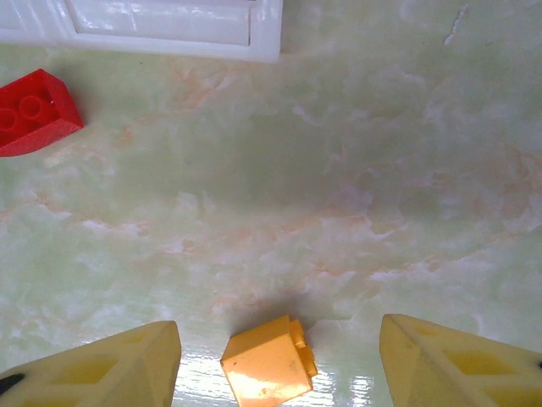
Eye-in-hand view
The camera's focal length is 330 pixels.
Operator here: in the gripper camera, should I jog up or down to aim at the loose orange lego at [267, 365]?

down

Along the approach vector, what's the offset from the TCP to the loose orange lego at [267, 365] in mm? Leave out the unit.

47

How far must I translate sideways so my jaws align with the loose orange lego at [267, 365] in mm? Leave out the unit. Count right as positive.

-5

